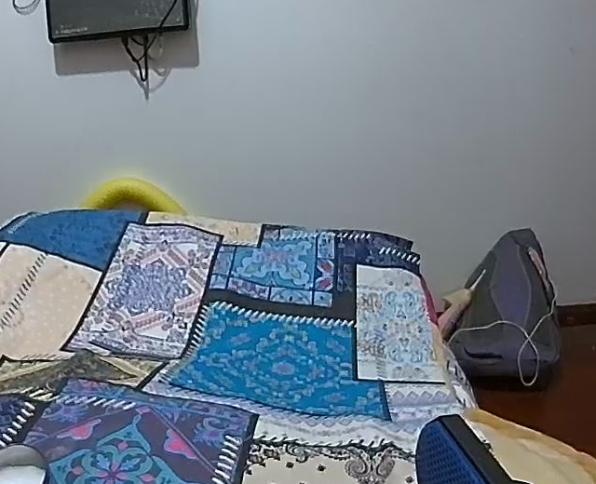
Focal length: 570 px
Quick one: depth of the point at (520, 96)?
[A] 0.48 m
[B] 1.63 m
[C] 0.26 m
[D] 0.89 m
B
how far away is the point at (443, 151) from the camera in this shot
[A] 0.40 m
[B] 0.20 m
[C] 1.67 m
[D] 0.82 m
C
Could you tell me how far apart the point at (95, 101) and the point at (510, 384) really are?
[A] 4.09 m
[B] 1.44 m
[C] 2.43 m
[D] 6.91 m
B
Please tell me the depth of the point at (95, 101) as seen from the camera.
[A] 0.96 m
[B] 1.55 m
B
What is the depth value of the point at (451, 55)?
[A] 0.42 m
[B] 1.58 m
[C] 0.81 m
B
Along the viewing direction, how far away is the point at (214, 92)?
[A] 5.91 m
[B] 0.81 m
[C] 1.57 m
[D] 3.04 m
C
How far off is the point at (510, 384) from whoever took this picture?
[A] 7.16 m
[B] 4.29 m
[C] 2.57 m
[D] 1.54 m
D
